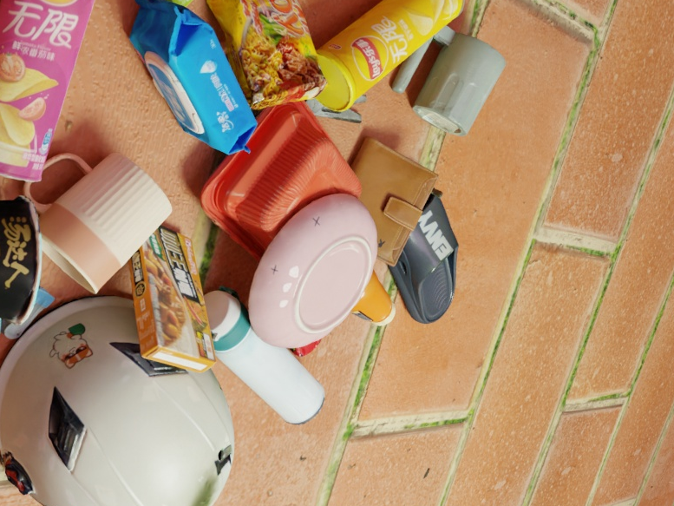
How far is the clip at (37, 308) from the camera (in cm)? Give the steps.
Edges: (48, 292), (5, 336)
True size across the line of sight ~ 5.8 cm
Apparent size = sqrt((48 - 5)**2 + (336 - 292)**2) = 62 px
Focal length ~ 800 px
Depth = focal length * true size / apparent size = 800 * 5.8 / 62 = 74.8 cm
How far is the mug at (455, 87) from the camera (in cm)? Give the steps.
Edges: (472, 36), (424, 120)
True size across the line of sight ~ 12.2 cm
Apparent size = sqrt((472 - 424)**2 + (120 - 36)**2) = 97 px
Depth = focal length * true size / apparent size = 800 * 12.2 / 97 = 100.6 cm
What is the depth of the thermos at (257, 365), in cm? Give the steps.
Edges: (204, 295), (320, 410)
True size across the line of sight ~ 19.4 cm
Apparent size = sqrt((320 - 204)**2 + (410 - 295)**2) = 163 px
Depth = focal length * true size / apparent size = 800 * 19.4 / 163 = 95.2 cm
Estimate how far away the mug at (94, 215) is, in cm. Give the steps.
Edges: (132, 161), (46, 256)
True size across the line of sight ~ 11.8 cm
Apparent size = sqrt((132 - 46)**2 + (256 - 161)**2) = 128 px
Depth = focal length * true size / apparent size = 800 * 11.8 / 128 = 73.8 cm
